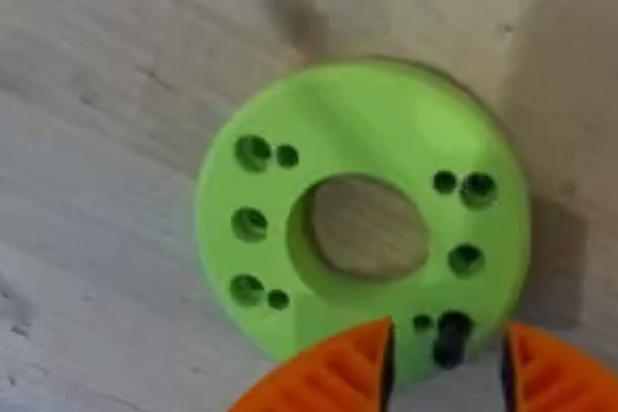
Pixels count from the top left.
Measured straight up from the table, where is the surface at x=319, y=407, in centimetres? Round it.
11 cm

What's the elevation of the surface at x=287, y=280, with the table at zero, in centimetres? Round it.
2 cm

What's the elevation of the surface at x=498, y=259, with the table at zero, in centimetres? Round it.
2 cm

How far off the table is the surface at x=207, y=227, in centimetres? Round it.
2 cm

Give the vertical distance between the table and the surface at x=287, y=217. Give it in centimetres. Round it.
2 cm

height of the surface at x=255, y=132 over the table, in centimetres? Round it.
2 cm

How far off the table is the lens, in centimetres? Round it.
21 cm

